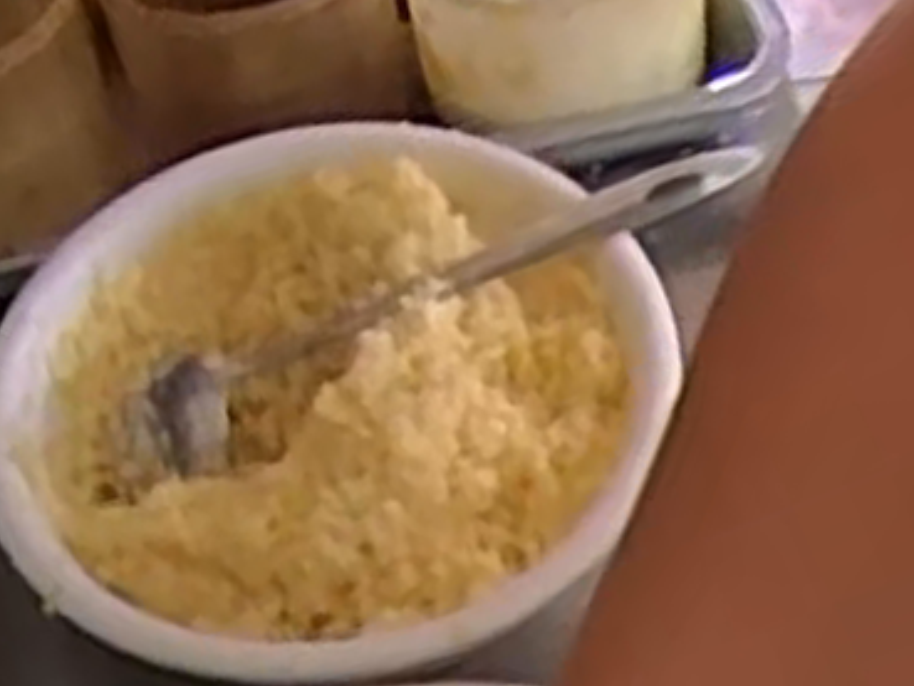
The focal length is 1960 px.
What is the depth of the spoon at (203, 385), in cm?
72.6
